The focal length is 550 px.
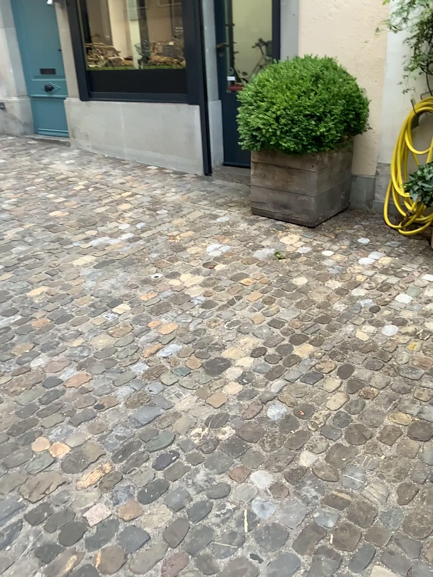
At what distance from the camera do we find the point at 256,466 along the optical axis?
6.49 feet

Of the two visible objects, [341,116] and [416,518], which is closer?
[416,518]

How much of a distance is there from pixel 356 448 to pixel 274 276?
5.00 ft

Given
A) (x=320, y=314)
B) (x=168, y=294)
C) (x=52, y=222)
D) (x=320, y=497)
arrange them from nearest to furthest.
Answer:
(x=320, y=497) → (x=320, y=314) → (x=168, y=294) → (x=52, y=222)

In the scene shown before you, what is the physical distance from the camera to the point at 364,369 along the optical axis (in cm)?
250

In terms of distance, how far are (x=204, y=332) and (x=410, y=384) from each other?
1026mm

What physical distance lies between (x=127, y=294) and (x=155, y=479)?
1.46m

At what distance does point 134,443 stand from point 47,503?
1.25ft

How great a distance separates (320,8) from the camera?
4175 mm

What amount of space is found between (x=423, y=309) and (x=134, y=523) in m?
1.95

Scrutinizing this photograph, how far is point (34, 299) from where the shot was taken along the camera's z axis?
125 inches

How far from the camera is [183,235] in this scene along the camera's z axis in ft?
13.2

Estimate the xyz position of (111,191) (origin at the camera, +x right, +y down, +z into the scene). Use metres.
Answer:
(-0.95, -0.88, 5.00)

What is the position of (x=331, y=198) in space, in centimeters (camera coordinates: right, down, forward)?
(87, -68, 416)

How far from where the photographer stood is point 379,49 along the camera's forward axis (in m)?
3.98

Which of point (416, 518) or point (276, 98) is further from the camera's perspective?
point (276, 98)

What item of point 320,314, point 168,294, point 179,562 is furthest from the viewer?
point 168,294

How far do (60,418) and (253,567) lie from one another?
1.02 meters

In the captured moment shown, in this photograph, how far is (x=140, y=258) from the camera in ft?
12.1

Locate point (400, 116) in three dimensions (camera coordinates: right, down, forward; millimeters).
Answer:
(1373, -1283, 4062)

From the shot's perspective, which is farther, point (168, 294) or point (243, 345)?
point (168, 294)

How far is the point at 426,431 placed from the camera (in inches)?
83.1

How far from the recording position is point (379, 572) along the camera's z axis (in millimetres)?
1587
